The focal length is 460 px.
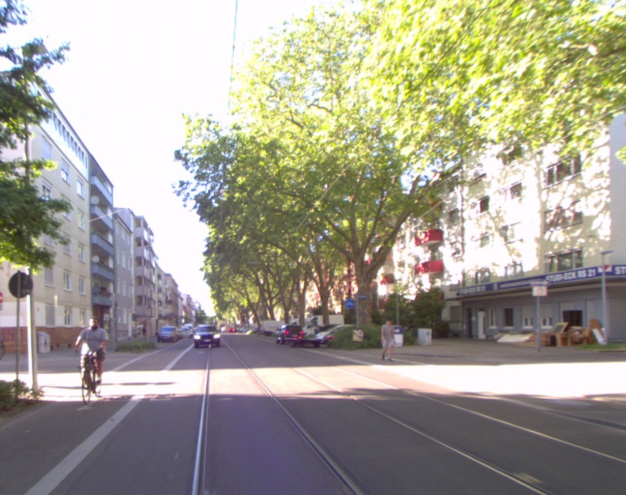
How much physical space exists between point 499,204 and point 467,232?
4.48 metres

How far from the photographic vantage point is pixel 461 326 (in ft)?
142

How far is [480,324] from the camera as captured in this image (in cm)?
4054

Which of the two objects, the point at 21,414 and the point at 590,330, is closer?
the point at 21,414

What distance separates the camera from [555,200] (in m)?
34.0

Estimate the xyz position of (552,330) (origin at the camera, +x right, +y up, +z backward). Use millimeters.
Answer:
(14316, -5478, -32785)

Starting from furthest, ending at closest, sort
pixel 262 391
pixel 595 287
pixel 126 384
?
pixel 595 287 → pixel 126 384 → pixel 262 391

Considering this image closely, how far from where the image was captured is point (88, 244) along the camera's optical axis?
37806mm

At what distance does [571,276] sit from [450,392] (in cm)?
2048

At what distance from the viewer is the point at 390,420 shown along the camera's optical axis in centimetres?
816

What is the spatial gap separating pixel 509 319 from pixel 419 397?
93.9 ft

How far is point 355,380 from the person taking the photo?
13996mm

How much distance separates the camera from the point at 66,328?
3012 cm

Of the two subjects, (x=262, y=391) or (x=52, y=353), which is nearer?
(x=262, y=391)

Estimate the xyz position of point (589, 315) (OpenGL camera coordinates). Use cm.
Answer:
(1492, -416, -3017)

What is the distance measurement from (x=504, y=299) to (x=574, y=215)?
7.58 meters

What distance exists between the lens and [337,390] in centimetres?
1167

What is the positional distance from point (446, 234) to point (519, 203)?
396 inches

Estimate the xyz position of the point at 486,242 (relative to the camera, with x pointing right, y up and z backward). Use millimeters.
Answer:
(12848, -25, -41172)

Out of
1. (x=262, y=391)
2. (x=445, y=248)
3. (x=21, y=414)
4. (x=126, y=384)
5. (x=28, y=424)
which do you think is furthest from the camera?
(x=445, y=248)

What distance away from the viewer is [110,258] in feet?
151

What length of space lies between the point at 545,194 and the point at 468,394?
85.8ft
